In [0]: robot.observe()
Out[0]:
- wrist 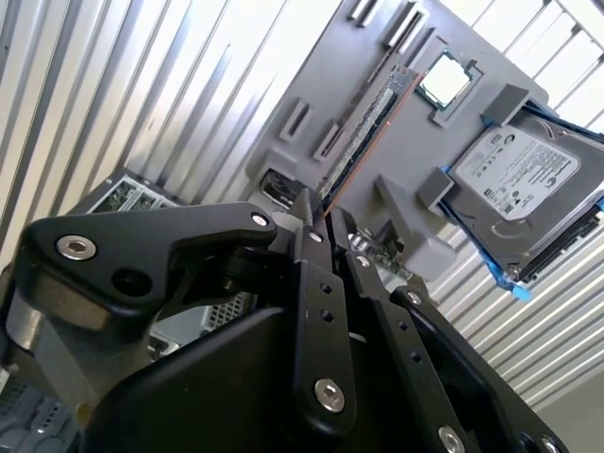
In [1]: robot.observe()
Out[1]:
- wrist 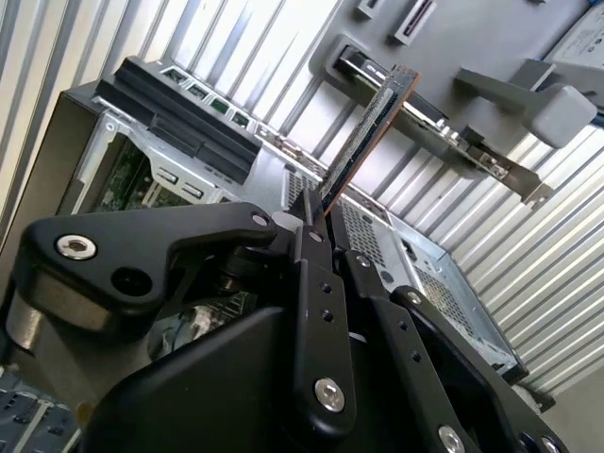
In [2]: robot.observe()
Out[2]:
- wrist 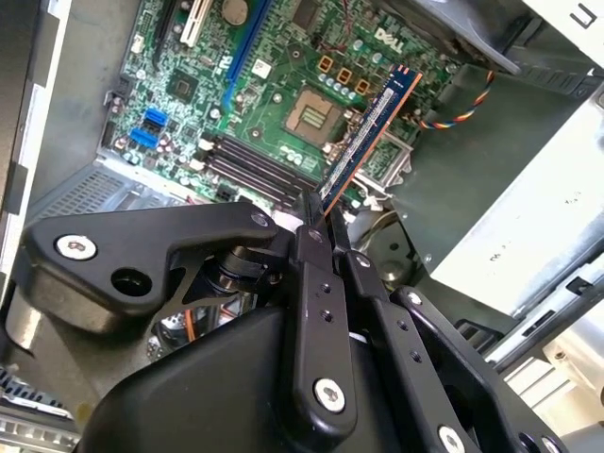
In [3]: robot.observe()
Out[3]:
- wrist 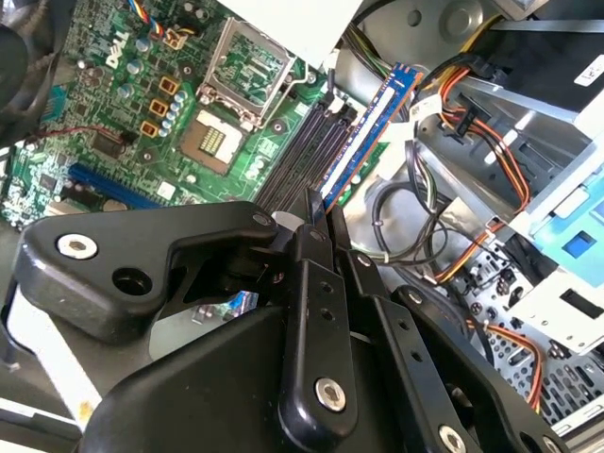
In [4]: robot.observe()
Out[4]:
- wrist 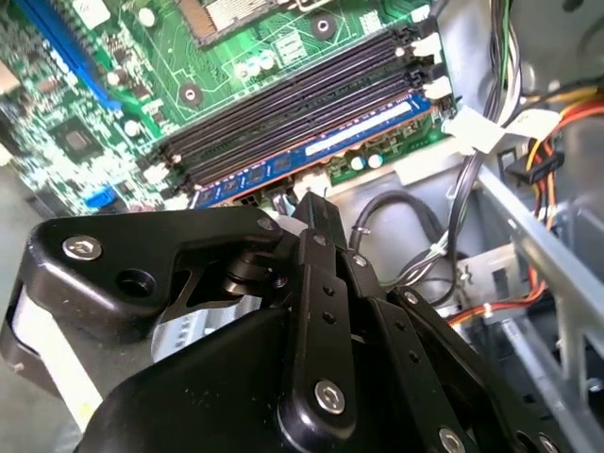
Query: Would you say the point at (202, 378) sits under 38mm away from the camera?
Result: Nope.
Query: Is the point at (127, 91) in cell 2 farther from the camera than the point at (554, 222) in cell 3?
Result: Yep.
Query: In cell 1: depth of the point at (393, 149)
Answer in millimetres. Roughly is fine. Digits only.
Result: 369
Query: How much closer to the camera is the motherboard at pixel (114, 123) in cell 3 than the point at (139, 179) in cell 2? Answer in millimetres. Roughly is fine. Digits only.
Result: 80
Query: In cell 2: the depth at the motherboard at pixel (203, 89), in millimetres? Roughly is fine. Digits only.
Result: 318
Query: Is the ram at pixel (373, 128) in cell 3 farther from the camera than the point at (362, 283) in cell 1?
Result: Yep.
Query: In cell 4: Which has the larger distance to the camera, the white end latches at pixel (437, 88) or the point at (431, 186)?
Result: point at (431, 186)
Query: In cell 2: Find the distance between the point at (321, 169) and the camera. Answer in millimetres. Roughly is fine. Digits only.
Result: 356
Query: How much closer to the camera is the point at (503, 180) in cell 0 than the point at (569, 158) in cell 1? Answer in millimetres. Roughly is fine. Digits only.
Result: 81
